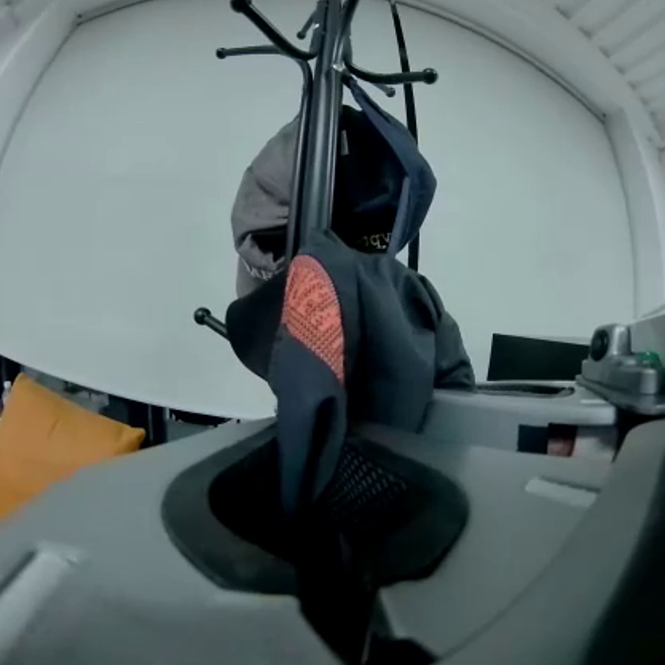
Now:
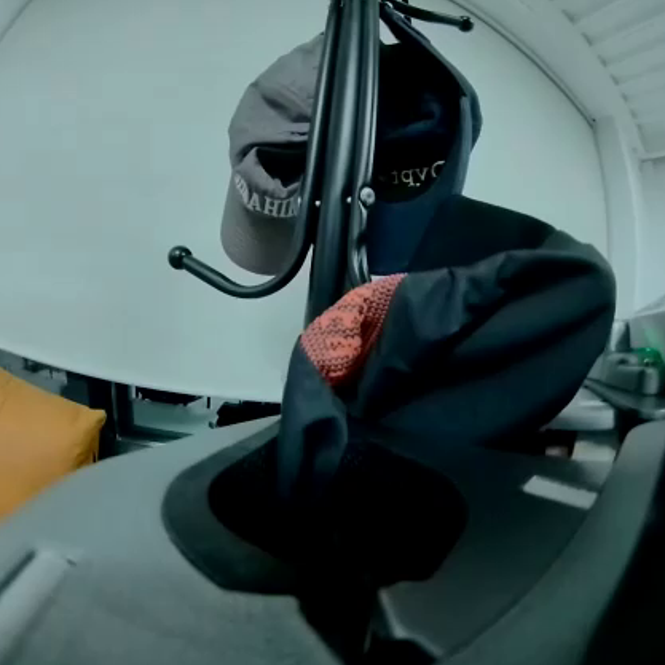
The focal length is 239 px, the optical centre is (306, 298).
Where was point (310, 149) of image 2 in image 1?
[288, 235]
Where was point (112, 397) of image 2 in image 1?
[148, 418]
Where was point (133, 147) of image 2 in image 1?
[161, 202]
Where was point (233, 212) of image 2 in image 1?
[243, 280]
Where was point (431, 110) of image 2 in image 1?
[386, 185]
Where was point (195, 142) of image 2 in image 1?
[215, 196]
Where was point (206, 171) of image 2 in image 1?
[226, 221]
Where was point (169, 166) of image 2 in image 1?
[194, 218]
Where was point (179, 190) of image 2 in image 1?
[204, 239]
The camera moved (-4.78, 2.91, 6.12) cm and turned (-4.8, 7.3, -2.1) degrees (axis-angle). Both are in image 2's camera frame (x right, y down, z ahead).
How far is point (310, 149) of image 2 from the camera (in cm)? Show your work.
Same point in image 1: (288, 235)
Lens distortion: too large to triangulate
Depth by eye ≈ 16.4 cm
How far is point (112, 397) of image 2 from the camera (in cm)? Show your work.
Same point in image 1: (148, 418)
Lens distortion: too large to triangulate
Depth by eye ≈ 65.2 cm
